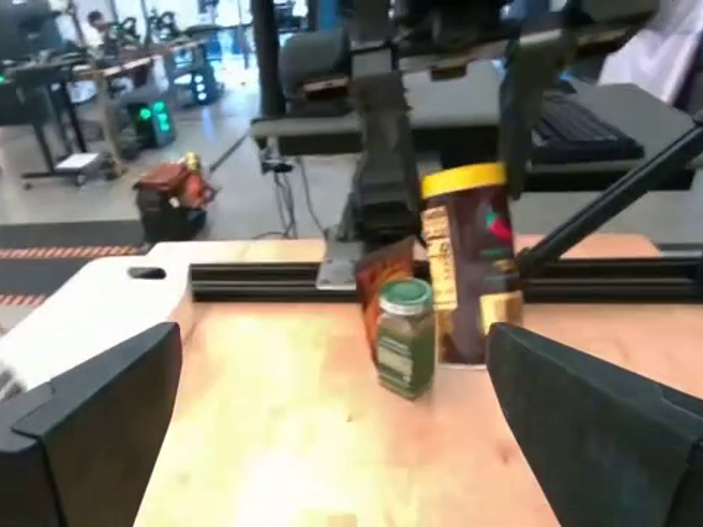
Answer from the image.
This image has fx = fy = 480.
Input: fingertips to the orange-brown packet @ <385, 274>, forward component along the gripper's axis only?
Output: That'd be 13.1 in.
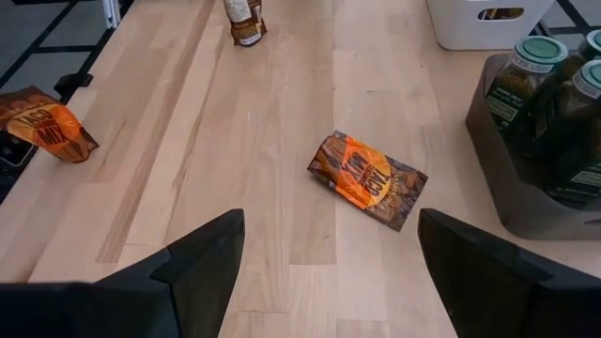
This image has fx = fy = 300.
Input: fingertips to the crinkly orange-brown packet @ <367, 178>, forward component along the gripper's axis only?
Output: That'd be 8.7 in.
